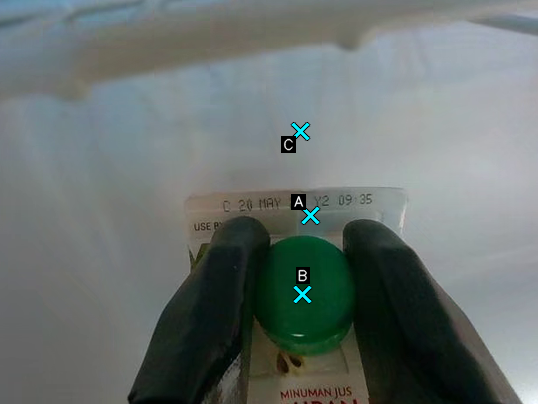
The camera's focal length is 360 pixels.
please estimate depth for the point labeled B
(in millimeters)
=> Approximately 80mm.
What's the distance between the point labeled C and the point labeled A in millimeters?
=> It's about 92mm.
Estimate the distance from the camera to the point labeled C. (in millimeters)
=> About 188mm from the camera.
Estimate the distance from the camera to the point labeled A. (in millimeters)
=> 107mm.
